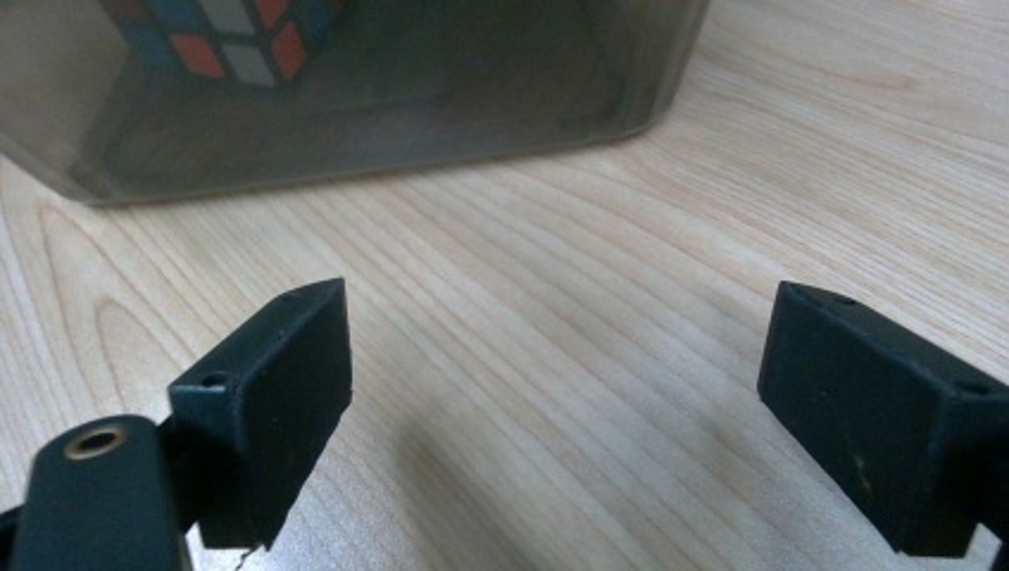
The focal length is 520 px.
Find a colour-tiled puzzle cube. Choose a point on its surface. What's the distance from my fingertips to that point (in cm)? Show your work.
Where the fingertips would meet: pixel (544, 315), depth ≈ 11.2 cm
Colour-tiled puzzle cube: pixel (246, 41), depth ≈ 11.1 cm
Forward = object depth − fingertip depth = 11.1 − 11.2 = -0.1 cm
Right of the fingertips ≈ -6.4 cm
Down from the fingertips ≈ -5.9 cm
Distance = √(forward² + right² + down²) = √((-0.1)² + (-6.4)² + (-5.9)²) = 8.7 cm
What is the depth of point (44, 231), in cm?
15.5
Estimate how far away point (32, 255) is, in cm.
15.0
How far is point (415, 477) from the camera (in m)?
0.109
